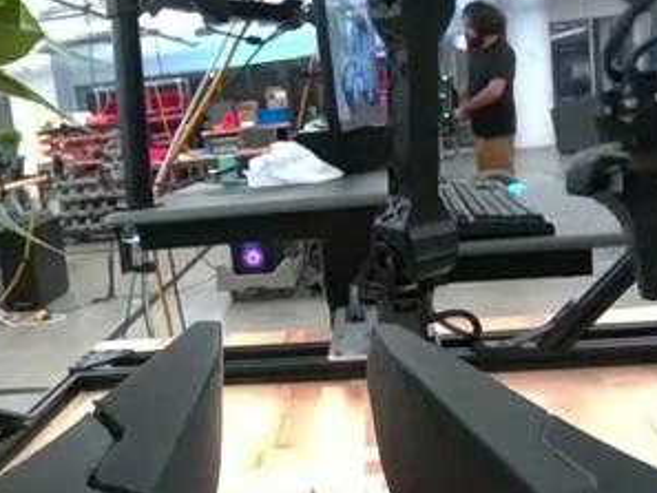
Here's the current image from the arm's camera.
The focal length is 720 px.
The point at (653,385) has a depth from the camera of 68 cm.
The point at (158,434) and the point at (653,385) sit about 69 cm from each other.
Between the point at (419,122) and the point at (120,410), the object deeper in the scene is the point at (419,122).
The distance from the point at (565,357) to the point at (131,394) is 70 cm.
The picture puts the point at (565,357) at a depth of 73 cm.
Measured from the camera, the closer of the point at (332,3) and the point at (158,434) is the point at (158,434).
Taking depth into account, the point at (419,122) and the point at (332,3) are 45 cm apart.
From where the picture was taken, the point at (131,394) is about 8 cm away.
